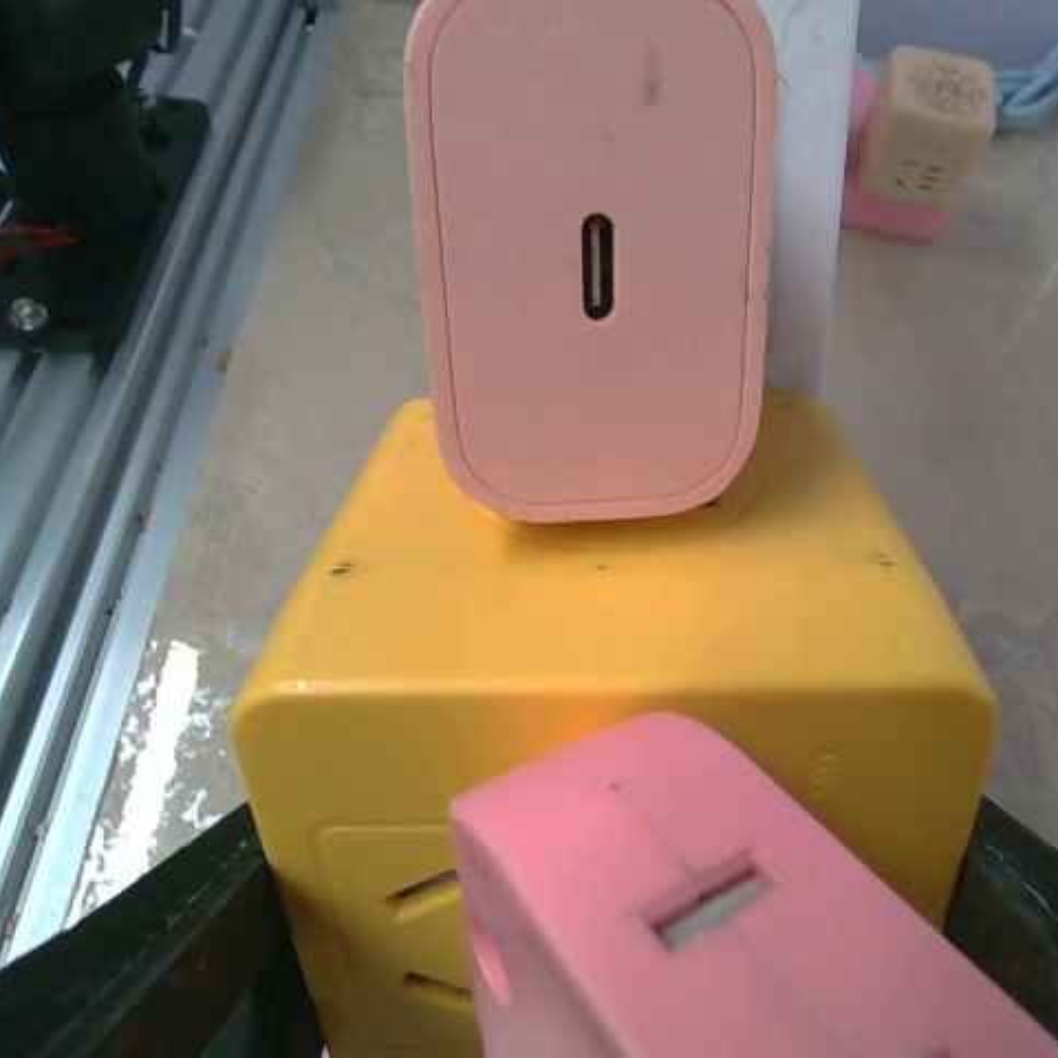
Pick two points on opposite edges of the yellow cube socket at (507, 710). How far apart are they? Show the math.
Actual size ≈ 5.8 cm
Endpoints: (248, 786), (932, 587)
Size in pixels = √((932 − 248)² + (786 − 587)²) = 712 px
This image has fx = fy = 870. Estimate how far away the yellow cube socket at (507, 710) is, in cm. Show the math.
Distance from the camera = focal length × actual size / size in pixels = 870 × 5.8 / 712 = 7.1 cm
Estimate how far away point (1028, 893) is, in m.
0.07
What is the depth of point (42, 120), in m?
0.37
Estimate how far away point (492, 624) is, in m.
0.07
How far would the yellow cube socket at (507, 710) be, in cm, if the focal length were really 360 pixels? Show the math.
Distance from the camera = focal length × actual size / size in pixels = 360 × 5.8 / 712 = 2.9 cm
